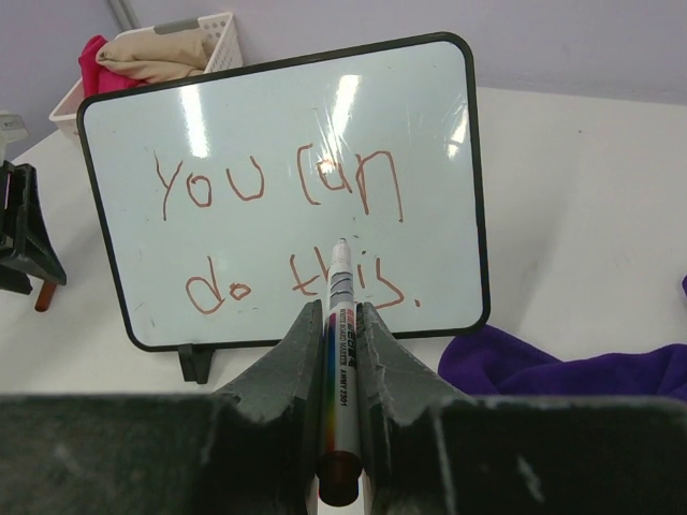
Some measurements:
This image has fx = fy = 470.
**Question:** How much more distant from the viewpoint is the surface at (654,108) than the surface at (610,429)?
**Answer:** It's 50.4 cm deeper.

**Question:** For this image, is the camera closer to the surface at (512,410) or not, when compared with the surface at (16,26)? Reply YES or NO.
**Answer:** YES

**Question:** How far does the surface at (311,178) lie from the point of view of this shot?
**Answer:** 33.9 cm from the camera.

**Question:** Which has the larger distance to the camera, the surface at (614,74) or the surface at (378,361)?
**Answer:** The surface at (614,74), it's more distant.

**Question:** What's the 3D distance the surface at (311,178) to the surface at (610,429)?
**Answer:** Around 31.7 cm, point to point.

**Question:** The surface at (378,361) to the surface at (654,108), how far?
**Answer:** Around 60.1 cm.

